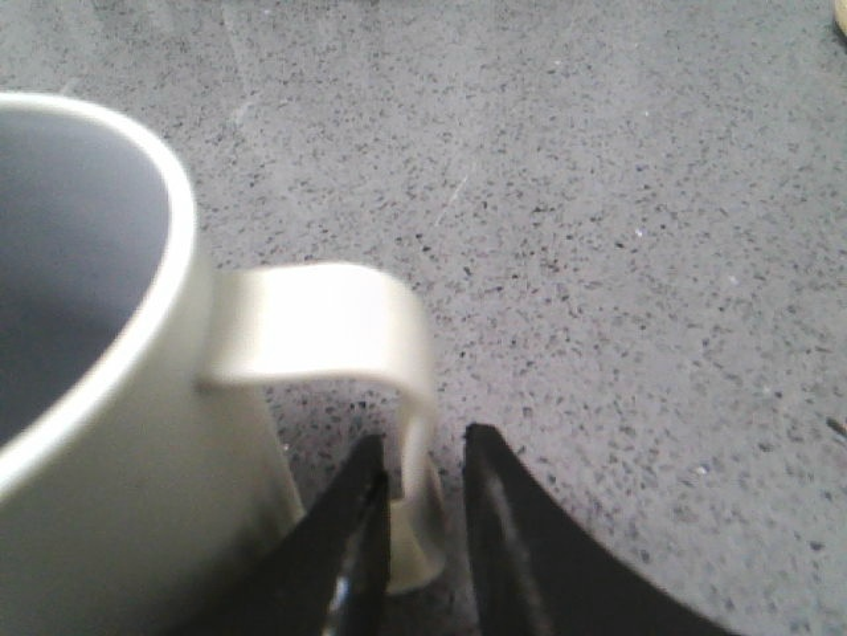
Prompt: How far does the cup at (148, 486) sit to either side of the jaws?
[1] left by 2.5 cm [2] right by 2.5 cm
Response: [1] left by 2.5 cm

